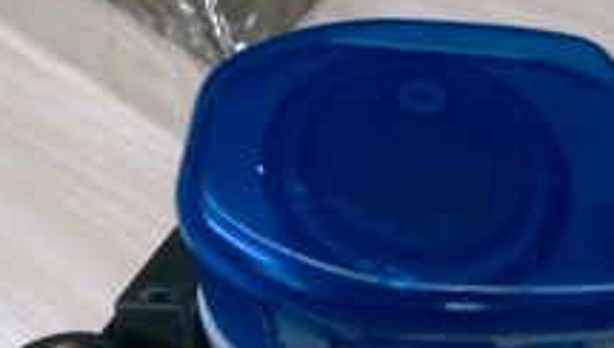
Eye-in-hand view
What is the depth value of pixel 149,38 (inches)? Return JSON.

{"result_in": 10.4}

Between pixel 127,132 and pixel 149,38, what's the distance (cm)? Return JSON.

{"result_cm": 4.3}

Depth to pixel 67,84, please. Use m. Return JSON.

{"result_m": 0.260}

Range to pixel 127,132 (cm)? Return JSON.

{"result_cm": 25.0}

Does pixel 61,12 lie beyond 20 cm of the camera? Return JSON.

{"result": true}

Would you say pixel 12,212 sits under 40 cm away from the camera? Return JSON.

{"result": true}

